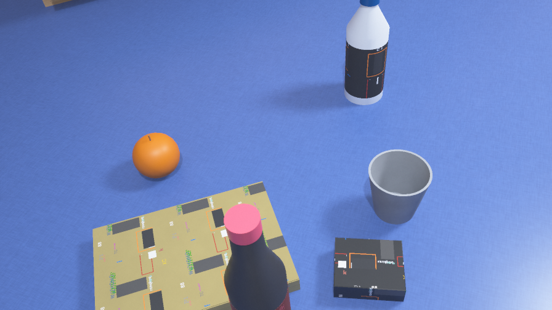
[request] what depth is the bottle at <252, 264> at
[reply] 40.6 cm.
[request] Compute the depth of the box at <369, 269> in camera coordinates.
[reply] 56.4 cm.
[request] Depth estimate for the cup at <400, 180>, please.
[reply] 65.8 cm.
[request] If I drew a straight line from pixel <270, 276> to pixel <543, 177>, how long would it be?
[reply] 47.1 cm.
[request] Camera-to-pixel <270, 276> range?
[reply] 42.2 cm.
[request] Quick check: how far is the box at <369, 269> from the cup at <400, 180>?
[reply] 15.2 cm.
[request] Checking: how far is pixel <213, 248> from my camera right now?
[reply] 60.7 cm.
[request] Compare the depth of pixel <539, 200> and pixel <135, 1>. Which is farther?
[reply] Pixel <135, 1>.
